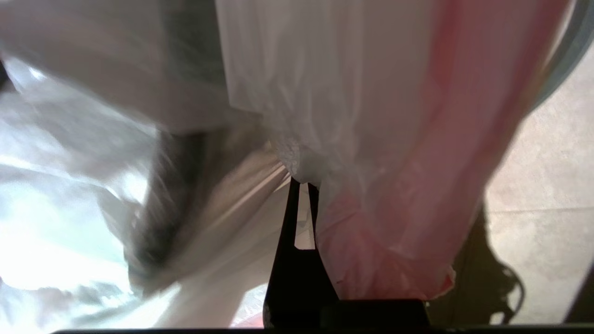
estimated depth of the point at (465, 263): 17.1 inches
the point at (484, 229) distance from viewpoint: 15.9 inches
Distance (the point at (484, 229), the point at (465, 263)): 2.6 inches
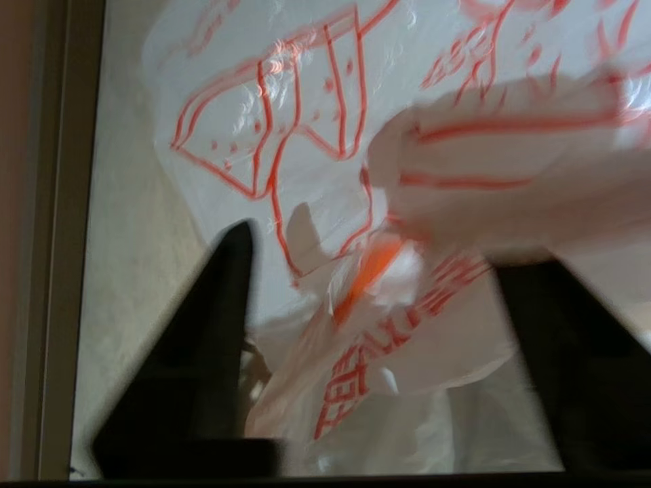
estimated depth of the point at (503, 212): 8.7 inches
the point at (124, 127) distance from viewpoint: 12.6 inches
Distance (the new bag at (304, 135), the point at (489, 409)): 7.3 inches
